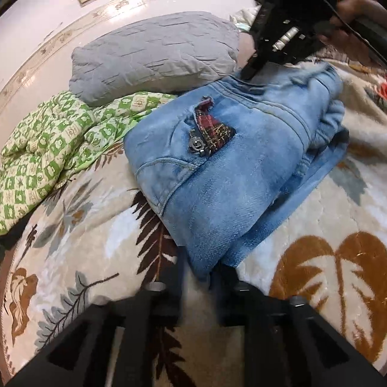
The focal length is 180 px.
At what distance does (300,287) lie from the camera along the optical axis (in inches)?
3.53

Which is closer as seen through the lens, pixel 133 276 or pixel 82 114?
pixel 133 276

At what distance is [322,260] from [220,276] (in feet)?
0.239

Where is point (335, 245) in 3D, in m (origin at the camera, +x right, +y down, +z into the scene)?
(0.100, 0.034, 0.096)

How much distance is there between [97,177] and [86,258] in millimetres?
182

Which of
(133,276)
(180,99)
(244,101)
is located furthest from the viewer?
(180,99)

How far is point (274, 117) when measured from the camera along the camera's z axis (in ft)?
0.312

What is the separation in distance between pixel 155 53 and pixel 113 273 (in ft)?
1.753

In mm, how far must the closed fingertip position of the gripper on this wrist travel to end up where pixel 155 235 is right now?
51

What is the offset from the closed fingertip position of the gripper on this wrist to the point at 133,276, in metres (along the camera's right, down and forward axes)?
(-0.053, 0.027, 0.010)

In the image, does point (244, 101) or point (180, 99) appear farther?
point (180, 99)

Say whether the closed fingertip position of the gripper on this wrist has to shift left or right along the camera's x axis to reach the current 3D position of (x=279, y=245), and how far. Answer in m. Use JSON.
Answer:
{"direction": "right", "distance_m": 0.059}

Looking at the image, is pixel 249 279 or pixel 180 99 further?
pixel 180 99

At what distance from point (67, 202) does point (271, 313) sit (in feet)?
1.195

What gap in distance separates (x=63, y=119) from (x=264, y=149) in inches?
20.04

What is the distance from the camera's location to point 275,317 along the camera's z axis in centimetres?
5.9

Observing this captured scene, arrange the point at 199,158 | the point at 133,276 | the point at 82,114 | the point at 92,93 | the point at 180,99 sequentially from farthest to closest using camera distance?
the point at 92,93 > the point at 82,114 > the point at 180,99 > the point at 133,276 > the point at 199,158

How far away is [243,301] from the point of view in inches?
2.72

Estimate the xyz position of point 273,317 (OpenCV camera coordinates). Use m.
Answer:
(0.033, 0.051, 0.057)

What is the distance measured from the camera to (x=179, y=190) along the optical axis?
0.392 feet

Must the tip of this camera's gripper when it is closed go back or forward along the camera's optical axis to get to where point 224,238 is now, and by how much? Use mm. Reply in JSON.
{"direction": "back", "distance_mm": 32}

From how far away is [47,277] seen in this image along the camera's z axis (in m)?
0.170

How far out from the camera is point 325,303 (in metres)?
0.075

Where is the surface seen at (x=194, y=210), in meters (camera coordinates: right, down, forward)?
(0.001, 0.010, 0.109)

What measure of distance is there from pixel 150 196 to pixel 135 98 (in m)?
0.418

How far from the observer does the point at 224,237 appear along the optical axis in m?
0.096

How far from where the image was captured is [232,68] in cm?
43.3
